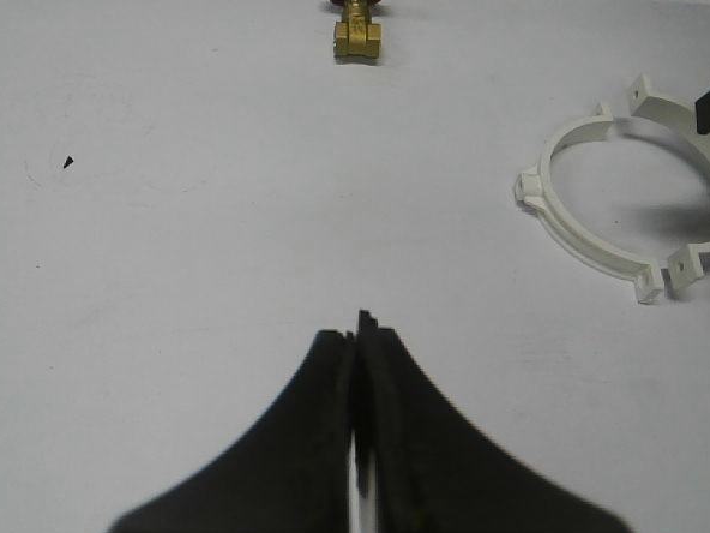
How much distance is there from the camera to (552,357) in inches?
13.25

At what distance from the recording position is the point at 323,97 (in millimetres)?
422

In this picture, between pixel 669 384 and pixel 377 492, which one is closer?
pixel 377 492

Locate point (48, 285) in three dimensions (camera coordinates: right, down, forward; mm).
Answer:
(-170, 10, 330)

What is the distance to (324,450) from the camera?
7.8cm

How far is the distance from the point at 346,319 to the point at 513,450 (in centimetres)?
11.1

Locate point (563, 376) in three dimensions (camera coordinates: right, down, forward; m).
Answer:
(0.115, 0.060, 0.331)

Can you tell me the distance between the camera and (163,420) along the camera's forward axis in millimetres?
300

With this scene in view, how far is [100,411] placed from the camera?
0.299 m

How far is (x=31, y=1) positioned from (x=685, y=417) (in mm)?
529

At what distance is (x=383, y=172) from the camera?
39.3cm

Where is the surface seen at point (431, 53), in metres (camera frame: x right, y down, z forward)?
(0.060, -0.168, 0.457)

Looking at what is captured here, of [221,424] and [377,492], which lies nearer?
[377,492]

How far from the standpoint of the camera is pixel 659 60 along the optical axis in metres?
0.476

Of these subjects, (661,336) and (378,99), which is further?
(378,99)

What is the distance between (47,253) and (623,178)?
1.224 feet

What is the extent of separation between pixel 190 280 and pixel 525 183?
0.219m

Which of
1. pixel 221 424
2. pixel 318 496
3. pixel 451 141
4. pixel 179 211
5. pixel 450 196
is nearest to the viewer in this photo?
pixel 318 496

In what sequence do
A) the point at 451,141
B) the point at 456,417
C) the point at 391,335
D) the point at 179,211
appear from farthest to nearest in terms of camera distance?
the point at 451,141, the point at 179,211, the point at 391,335, the point at 456,417

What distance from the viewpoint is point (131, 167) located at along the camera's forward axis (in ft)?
1.233

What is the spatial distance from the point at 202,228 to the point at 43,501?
0.160 meters

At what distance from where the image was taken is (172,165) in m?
0.380

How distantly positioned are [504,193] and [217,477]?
0.350 m
